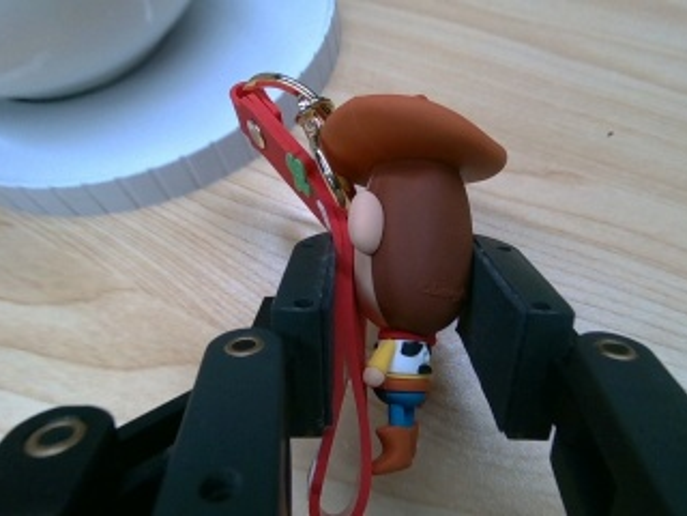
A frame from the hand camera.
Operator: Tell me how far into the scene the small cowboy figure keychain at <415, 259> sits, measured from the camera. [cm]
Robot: 8.5 centimeters
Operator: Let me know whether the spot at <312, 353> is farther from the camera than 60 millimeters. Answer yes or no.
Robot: yes
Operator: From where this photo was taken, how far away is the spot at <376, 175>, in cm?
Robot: 9.0 centimeters
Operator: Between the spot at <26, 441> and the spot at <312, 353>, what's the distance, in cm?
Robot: 3.7 centimeters
